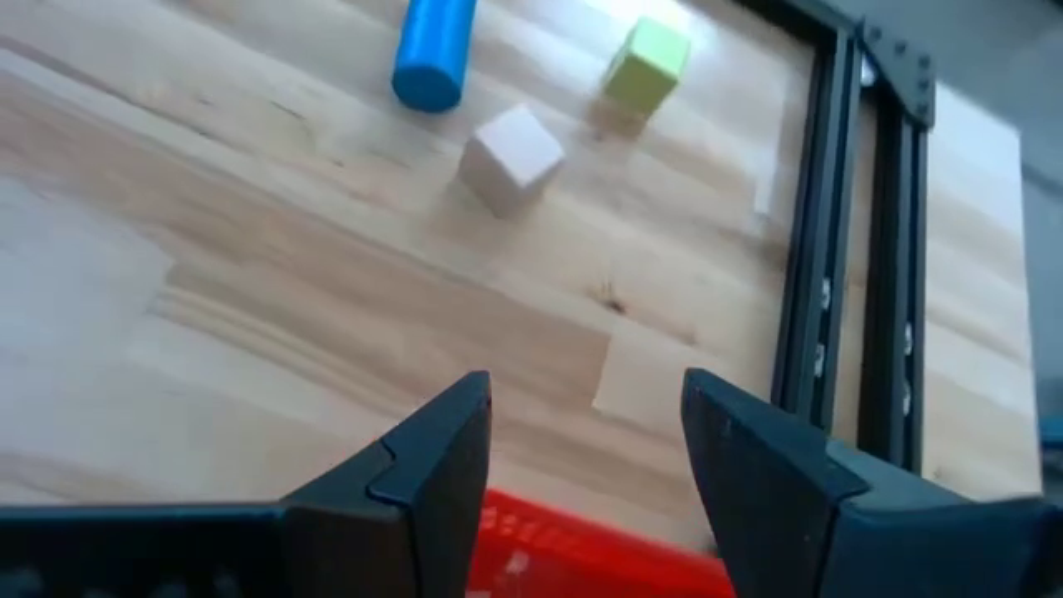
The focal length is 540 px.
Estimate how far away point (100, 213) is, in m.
0.191
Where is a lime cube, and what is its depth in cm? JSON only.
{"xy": [646, 63], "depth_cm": 26.1}
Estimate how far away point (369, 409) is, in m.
0.202
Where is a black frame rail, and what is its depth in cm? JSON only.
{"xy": [839, 249], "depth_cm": 28.3}
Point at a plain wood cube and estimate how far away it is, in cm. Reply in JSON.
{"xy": [512, 155], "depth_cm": 21.9}
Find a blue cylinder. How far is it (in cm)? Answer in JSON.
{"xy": [434, 42], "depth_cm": 22.5}
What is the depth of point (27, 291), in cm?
17.7
